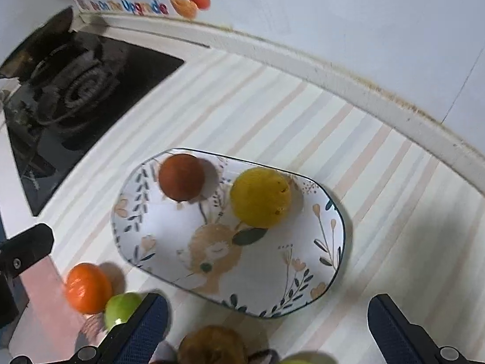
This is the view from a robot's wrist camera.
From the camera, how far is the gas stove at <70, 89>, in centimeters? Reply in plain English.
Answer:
From the lens, the gas stove at <70, 89> is about 43.1 cm away.
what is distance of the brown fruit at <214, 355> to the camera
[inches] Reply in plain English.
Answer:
The estimated depth of the brown fruit at <214, 355> from the camera is 8.5 in.
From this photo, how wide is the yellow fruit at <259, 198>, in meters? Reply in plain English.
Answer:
Width-wise, the yellow fruit at <259, 198> comes in at 0.059 m.
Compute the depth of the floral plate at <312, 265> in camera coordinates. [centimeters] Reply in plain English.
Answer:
The floral plate at <312, 265> sits 27.7 cm from the camera.
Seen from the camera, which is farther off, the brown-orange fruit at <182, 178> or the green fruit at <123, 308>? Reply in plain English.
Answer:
Of the two, the brown-orange fruit at <182, 178> and the green fruit at <123, 308>, the farther is the brown-orange fruit.
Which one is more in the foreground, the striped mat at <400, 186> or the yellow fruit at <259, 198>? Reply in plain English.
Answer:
Looking at the striped mat at <400, 186> and the yellow fruit at <259, 198>, what sits nearer the lens is the yellow fruit.
